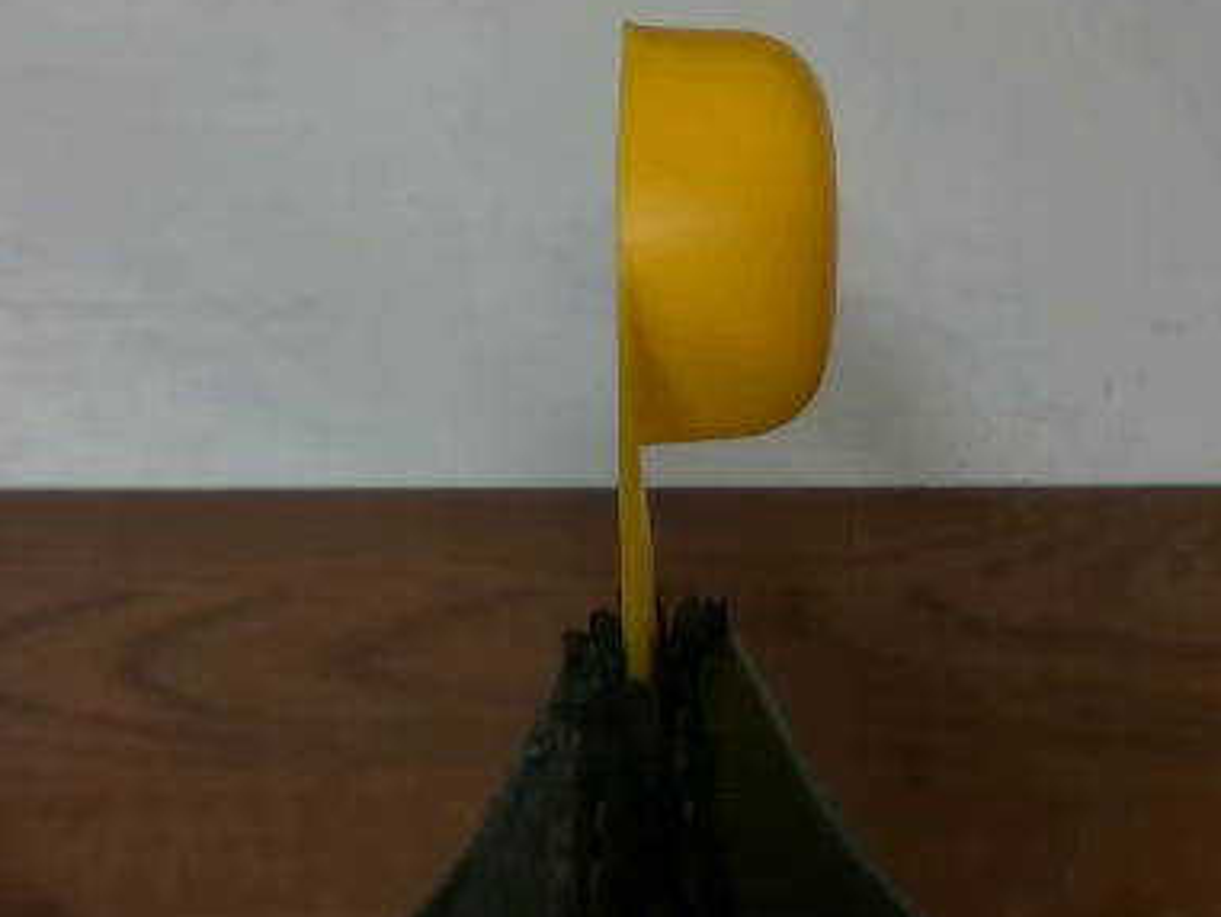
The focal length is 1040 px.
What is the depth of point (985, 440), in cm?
58.5
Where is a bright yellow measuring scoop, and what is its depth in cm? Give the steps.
Pixel: (725, 165)
Opposite edges: (620, 352), (825, 352)
Size in pixels = 825 - 620 = 205 px
Real size: about 2.2 cm
Distance from the camera = focal length * real size / size in pixels = 1040 * 2.2 / 205 = 11.2 cm
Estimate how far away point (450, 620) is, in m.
0.543
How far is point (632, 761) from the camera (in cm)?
7.5
